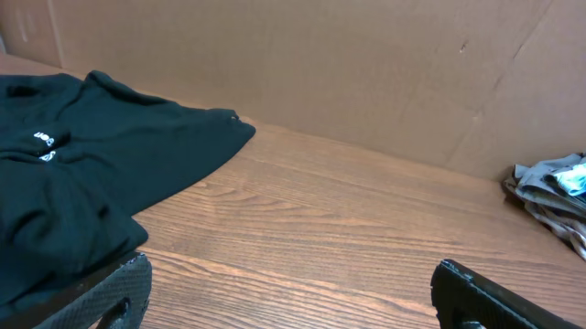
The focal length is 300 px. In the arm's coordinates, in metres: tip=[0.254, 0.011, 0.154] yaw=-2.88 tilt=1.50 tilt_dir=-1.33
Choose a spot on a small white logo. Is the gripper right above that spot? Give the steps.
Small white logo: pixel (39, 135)
Spot straight below the gripper: below the picture
Offset right in the picture ~ -0.253 m
Offset up in the picture ~ 0.231 m
Picture right, in the arm's axes = (cos(yaw), sin(yaw)) = (cos(-2.88), sin(-2.88)) = (-0.966, -0.259)
Picture up, in the arm's axes = (-sin(yaw), cos(yaw)) = (0.259, -0.966)
Move = offset right * picture right + offset up * picture up = -0.253 * (-0.966, -0.259) + 0.231 * (0.259, -0.966) = (0.304, -0.158) m
Goal = tip + move = (0.254, 0.011) + (0.304, -0.158) = (0.558, -0.147) m
Distance to move = sqrt(0.304**2 + (-0.158)**2) = 0.343 m
Lined up (within 0.02 m)? 0.343 >= 0.02, so no
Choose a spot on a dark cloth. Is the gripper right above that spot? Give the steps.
Dark cloth: pixel (106, 147)
Spot straight below the gripper: below the picture
Offset right in the picture ~ -0.199 m
Offset up in the picture ~ 0.263 m
Picture right, in the arm's axes = (cos(yaw), sin(yaw)) = (cos(-2.88), sin(-2.88)) = (-0.966, -0.259)
Picture up, in the arm's axes = (-sin(yaw), cos(yaw)) = (0.259, -0.966)
Move = offset right * picture right + offset up * picture up = -0.199 * (-0.966, -0.259) + 0.263 * (0.259, -0.966) = (0.260, -0.203) m
Goal = tip + move = (0.254, 0.011) + (0.260, -0.203) = (0.514, -0.192) m
Distance to move = sqrt(0.260**2 + (-0.203)**2) = 0.330 m
Lined up (within 0.02 m)? 0.330 >= 0.02, so no
